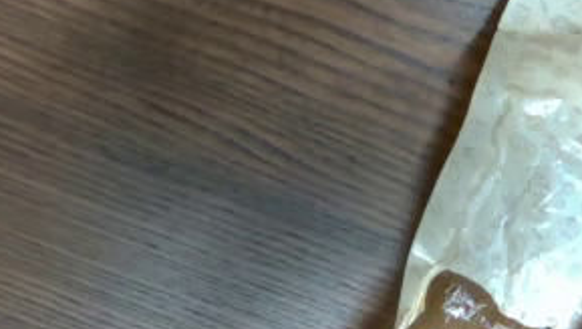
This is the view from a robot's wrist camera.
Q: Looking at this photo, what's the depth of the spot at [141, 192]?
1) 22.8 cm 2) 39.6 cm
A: 1) 22.8 cm
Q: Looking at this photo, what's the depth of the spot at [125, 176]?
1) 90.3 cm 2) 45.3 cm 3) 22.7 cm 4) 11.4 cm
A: 3) 22.7 cm
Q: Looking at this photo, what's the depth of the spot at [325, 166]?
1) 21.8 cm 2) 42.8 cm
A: 1) 21.8 cm
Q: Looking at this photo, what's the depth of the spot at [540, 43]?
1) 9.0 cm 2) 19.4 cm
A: 2) 19.4 cm
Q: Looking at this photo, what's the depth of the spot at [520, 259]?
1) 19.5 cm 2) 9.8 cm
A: 1) 19.5 cm
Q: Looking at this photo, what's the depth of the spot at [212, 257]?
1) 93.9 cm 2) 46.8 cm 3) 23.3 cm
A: 3) 23.3 cm
